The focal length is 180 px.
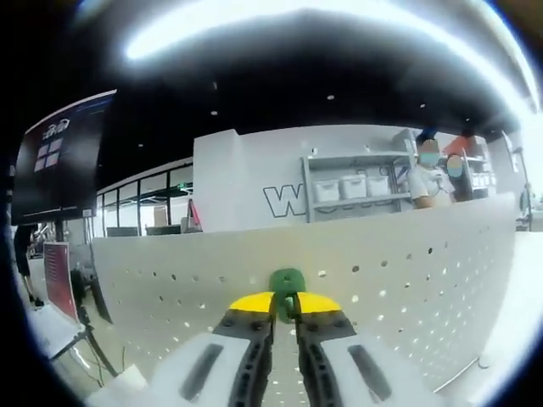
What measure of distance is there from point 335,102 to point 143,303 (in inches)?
113.58

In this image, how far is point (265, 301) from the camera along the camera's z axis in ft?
0.300

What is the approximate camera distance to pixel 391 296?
0.116 metres

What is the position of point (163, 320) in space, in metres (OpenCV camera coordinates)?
(-0.125, 0.117, 0.129)

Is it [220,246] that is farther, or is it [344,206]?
[344,206]

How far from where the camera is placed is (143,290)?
13.2 centimetres

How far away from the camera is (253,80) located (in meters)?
1.821

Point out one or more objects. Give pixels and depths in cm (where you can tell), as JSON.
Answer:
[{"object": "dark screen", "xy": [59, 161]}, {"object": "plate", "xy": [407, 281], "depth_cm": 11.5}, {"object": "green hook", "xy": [287, 281], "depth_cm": 11.8}, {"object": "person", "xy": [433, 173]}]

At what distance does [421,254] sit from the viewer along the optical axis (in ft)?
0.380

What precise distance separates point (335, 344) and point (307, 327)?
0.060 feet

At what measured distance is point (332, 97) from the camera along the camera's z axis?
2.183 m

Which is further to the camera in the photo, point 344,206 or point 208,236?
point 344,206

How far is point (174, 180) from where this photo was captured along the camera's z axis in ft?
11.135

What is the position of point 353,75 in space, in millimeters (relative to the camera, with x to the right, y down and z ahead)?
(910, -1719, 1726)

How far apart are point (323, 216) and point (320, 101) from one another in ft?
5.623

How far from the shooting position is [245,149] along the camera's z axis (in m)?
2.754

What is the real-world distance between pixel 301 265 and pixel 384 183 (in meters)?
2.253
